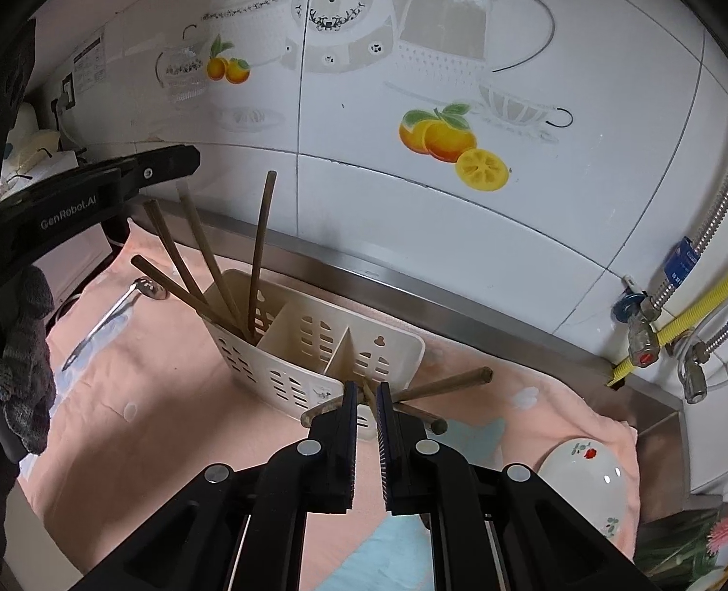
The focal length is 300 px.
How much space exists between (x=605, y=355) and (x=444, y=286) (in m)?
0.236

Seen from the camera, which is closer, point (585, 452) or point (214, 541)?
point (214, 541)

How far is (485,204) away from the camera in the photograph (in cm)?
24.2

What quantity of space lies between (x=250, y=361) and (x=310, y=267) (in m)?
0.141

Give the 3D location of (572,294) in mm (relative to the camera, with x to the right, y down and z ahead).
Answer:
(219, -5, 258)

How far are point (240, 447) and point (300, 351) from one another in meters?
0.133

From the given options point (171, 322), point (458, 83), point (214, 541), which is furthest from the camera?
point (171, 322)

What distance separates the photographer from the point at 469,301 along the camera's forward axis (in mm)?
318

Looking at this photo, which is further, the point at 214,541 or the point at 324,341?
the point at 324,341

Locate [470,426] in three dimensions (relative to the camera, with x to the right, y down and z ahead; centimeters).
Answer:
(13.6, 16.3, 33.2)

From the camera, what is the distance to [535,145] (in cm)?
18.7

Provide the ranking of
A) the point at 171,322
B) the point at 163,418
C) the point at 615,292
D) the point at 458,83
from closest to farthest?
the point at 458,83 → the point at 615,292 → the point at 163,418 → the point at 171,322

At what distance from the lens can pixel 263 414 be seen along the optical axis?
0.313 meters

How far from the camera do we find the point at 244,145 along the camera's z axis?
0.938ft

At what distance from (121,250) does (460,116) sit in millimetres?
622

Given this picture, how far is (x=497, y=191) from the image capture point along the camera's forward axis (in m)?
0.229

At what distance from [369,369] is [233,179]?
27.9cm

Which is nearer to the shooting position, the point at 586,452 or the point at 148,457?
the point at 148,457

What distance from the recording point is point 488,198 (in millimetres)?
237

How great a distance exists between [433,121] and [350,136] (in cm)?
7.7

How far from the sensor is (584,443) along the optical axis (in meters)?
0.287

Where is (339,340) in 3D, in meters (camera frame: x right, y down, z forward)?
(-0.021, 0.040, 0.260)

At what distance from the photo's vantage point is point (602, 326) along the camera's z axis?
0.260 m
